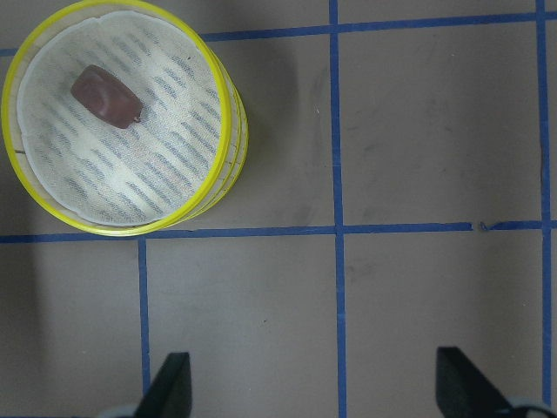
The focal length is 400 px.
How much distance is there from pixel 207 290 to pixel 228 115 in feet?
0.753

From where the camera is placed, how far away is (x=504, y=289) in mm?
464

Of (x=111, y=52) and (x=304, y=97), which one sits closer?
(x=111, y=52)

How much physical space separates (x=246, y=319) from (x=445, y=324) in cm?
23.5

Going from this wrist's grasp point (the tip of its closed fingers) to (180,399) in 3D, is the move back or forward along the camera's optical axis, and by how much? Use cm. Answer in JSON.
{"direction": "back", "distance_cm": 2.9}

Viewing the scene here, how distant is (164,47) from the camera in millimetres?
395

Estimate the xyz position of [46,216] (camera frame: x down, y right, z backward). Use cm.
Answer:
(1.3, -30.0, -50.8)

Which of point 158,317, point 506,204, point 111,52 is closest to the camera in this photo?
point 111,52

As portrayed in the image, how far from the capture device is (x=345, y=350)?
1.578 ft

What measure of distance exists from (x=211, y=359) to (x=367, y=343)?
192mm

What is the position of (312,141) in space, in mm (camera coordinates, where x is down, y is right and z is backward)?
(-77, 33, -477)

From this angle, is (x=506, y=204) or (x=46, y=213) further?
(x=46, y=213)

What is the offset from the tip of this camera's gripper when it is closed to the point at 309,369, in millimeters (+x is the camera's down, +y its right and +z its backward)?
(137, 20, -326)

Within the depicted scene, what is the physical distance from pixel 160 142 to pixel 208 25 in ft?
0.575

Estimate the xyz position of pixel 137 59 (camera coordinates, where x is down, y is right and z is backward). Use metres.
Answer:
(-0.146, -0.146, -0.400)

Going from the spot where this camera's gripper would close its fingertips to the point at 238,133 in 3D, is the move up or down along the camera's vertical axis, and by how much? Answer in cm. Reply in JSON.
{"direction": "up", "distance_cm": 13.3}

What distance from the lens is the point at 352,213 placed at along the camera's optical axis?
47.6cm

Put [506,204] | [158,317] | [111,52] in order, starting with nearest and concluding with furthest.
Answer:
1. [111,52]
2. [506,204]
3. [158,317]

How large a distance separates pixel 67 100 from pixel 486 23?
46.4cm

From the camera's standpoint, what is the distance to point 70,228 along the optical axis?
0.506m

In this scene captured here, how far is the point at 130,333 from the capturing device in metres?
0.503

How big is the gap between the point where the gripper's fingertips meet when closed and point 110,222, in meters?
0.308

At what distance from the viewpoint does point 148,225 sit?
381 millimetres

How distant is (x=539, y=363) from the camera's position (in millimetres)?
464

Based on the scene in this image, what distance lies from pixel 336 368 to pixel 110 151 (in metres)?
0.354

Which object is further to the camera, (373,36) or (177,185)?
(373,36)

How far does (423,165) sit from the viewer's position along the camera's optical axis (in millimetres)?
468
